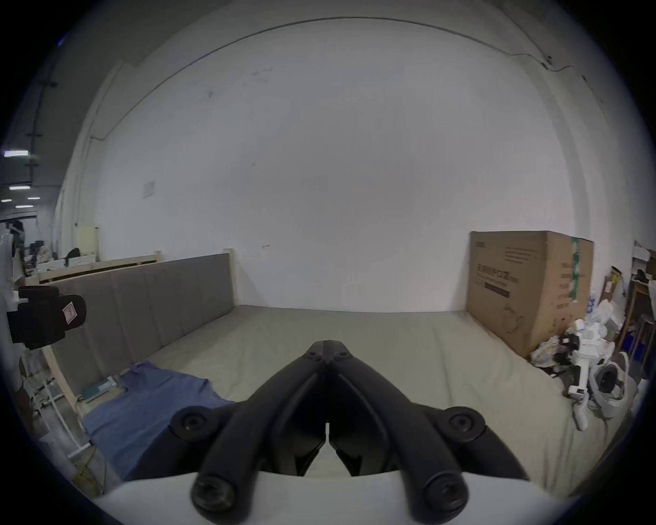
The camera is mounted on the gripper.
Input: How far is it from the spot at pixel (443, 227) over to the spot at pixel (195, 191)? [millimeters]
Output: Roughly 1719 millimeters.
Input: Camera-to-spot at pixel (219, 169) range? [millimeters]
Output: Roughly 1141 millimeters.
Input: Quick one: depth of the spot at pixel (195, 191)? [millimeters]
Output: Roughly 1191 millimeters.
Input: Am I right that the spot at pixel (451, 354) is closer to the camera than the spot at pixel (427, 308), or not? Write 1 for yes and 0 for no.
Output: 1
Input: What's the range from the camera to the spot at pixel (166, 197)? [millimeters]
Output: Roughly 1243 millimeters.
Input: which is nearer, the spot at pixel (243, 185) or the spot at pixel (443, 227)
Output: The spot at pixel (443, 227).
